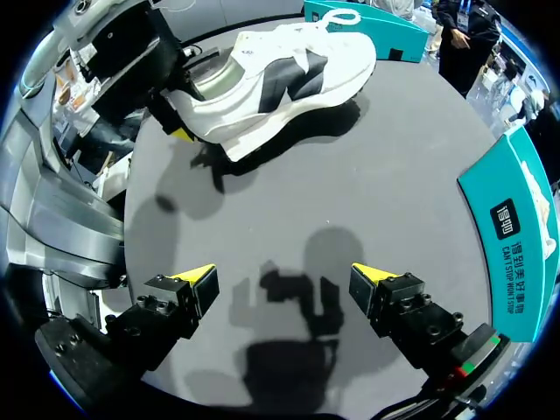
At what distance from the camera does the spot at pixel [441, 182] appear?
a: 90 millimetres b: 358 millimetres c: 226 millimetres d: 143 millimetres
c
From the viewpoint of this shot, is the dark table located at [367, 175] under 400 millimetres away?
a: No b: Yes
b
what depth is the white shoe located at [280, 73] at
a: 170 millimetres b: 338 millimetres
a
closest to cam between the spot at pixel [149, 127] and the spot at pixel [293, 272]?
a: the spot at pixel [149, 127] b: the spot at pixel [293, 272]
b
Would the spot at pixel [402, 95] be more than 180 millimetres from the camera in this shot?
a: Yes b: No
a
